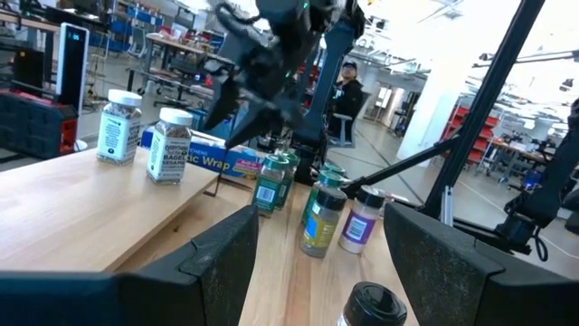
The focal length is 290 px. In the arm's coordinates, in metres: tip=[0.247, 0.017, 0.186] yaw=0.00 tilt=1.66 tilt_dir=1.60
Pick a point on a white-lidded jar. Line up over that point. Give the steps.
White-lidded jar: pixel (169, 143)
Spot straight below the gripper: below the image
Error right in the image ≈ -0.172 m
Error up in the image ≈ 0.322 m
Image right, in the arm's axes = (cos(yaw), sin(yaw)) = (cos(0.00), sin(0.00)) = (1.000, 0.000)
Image up, in the arm's axes = (-sin(yaw), cos(yaw)) = (0.000, 1.000)
Move = error right × image right + error up × image up = -0.172 × (1.000, 0.000) + 0.322 × (0.000, 1.000) = (-0.172, 0.322) m
New position = tip + move = (0.247, 0.017) + (-0.172, 0.322) = (0.075, 0.339) m
Distance to move = √((-0.172)² + 0.322²) = 0.365 m
Lined up before the move (within 0.02 m)? 0.365 ≥ 0.02, so no
